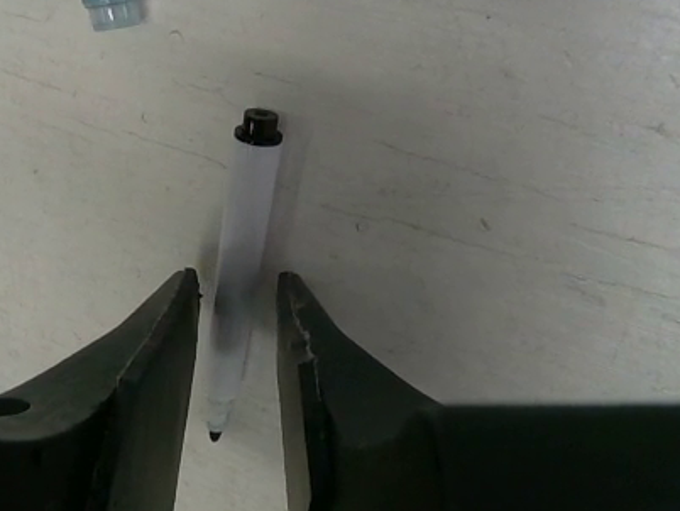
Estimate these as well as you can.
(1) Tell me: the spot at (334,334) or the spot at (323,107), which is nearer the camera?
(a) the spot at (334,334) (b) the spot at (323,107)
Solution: a
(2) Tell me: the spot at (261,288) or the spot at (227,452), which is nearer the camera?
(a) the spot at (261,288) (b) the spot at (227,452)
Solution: a
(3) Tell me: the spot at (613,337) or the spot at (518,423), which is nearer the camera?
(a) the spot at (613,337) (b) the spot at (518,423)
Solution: b
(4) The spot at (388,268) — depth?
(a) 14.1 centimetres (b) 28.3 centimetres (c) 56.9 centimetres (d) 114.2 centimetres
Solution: a
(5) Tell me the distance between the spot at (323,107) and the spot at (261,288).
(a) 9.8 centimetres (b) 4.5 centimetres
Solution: b
